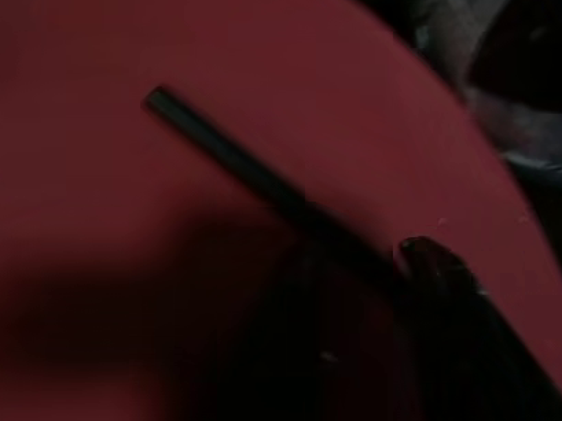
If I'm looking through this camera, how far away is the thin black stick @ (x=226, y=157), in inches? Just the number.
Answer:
4.2
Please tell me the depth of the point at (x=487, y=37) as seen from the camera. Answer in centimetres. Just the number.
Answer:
14.5
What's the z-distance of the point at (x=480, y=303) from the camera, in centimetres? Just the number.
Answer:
8.3
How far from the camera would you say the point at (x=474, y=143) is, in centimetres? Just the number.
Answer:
12.5
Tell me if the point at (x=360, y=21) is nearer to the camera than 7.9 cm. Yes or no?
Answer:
No
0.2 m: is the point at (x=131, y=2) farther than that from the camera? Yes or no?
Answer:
No
